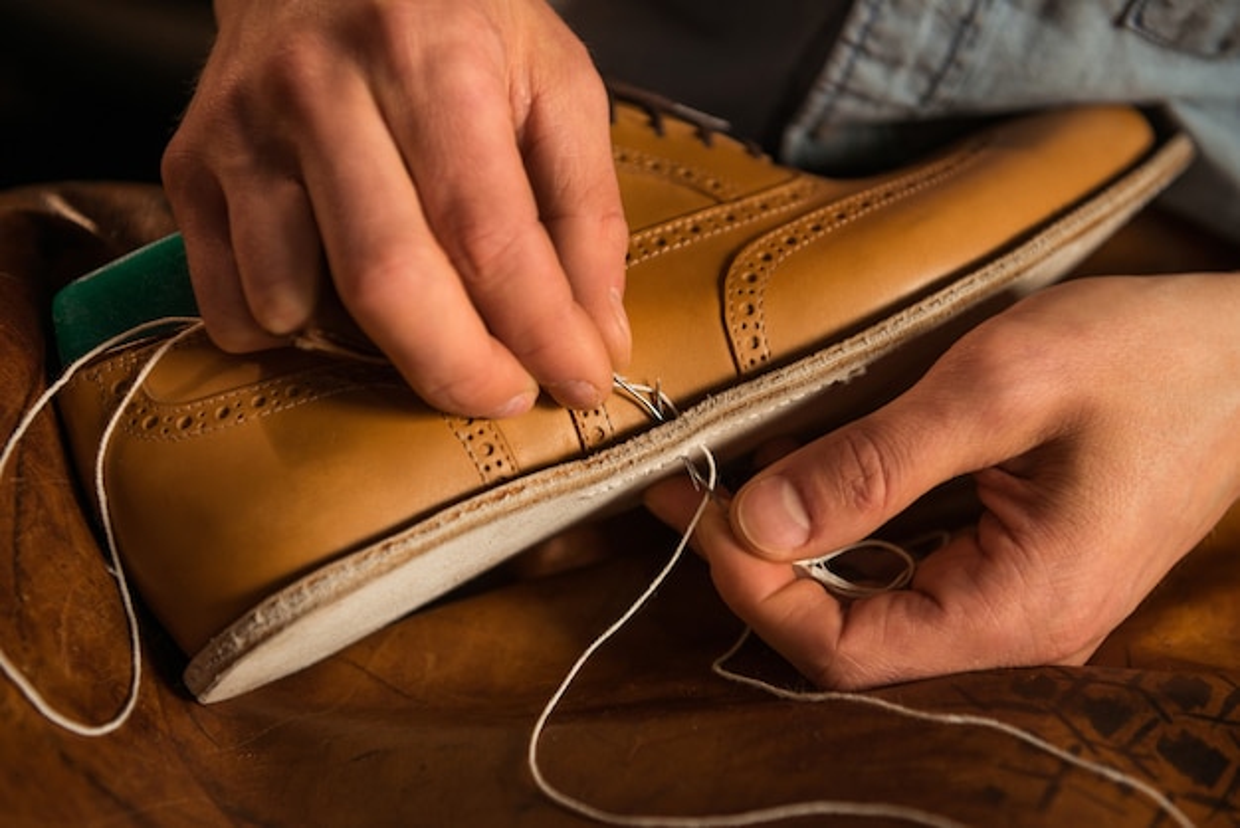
point (100, 20) or the tan leather shoe near (710, 317) farther away = Point (100, 20)
the white rubber sole z-depth = 41 centimeters
estimated depth of point (773, 379) = 42 centimeters
point (1223, 341) depth (from camera) = 43 centimeters
camera depth of point (371, 442) = 39 centimeters
